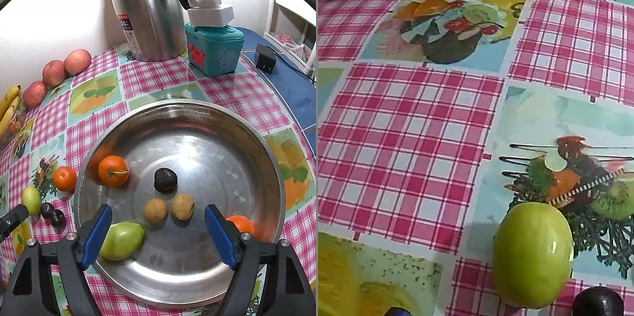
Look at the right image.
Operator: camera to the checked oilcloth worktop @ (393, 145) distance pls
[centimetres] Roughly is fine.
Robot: The depth is 21cm.
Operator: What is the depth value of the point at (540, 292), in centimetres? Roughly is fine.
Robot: 13cm from the camera.
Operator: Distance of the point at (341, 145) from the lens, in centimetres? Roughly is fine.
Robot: That's 21cm.
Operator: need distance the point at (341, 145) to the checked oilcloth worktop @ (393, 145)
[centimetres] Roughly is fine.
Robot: Looks like 4cm.
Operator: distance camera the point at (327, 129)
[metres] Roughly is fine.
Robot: Estimated at 0.22m.
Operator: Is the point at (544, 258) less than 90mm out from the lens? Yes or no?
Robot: no
